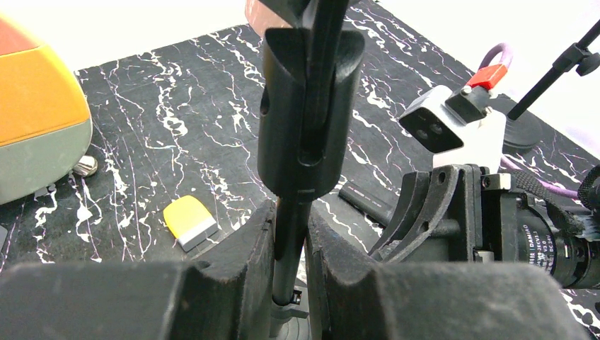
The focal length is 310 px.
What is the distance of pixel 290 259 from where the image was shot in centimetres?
12.1

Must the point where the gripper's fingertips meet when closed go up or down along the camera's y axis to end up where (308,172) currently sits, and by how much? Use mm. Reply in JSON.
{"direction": "up", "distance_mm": 18}

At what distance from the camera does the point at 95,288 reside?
0.03 m

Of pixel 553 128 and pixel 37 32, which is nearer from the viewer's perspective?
pixel 37 32

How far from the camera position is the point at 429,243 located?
0.589ft

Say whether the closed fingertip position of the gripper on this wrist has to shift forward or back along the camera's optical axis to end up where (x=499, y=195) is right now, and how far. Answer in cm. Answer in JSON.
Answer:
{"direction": "forward", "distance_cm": 2.3}

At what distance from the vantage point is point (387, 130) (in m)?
0.47

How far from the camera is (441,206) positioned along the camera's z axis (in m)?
0.18

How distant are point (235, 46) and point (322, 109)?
537mm

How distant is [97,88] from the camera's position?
453 millimetres

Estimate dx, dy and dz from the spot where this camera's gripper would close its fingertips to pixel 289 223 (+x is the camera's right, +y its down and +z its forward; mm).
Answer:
(1, 0, -43)

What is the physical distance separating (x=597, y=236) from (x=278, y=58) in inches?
9.16

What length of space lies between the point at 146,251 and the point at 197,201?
7.5 cm

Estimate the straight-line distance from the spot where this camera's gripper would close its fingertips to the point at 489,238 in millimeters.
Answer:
121

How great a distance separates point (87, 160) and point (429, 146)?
1.212ft

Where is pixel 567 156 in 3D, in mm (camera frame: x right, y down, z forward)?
(443, -27, 488)

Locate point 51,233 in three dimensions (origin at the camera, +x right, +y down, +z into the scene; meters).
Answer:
(-0.263, 0.065, 0.327)

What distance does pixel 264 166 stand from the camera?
0.278 feet

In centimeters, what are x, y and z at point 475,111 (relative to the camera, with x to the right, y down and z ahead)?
(11.8, -4.0, 19.7)

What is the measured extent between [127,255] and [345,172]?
0.28m

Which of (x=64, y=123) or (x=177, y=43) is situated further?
(x=177, y=43)

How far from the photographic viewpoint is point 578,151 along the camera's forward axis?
497mm

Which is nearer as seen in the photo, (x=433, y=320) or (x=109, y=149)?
(x=433, y=320)

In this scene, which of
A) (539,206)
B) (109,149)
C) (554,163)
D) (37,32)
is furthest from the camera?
(554,163)

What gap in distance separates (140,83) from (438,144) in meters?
0.44

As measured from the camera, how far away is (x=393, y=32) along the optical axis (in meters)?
0.63

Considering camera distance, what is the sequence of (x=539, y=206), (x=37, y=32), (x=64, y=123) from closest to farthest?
1. (x=539, y=206)
2. (x=37, y=32)
3. (x=64, y=123)
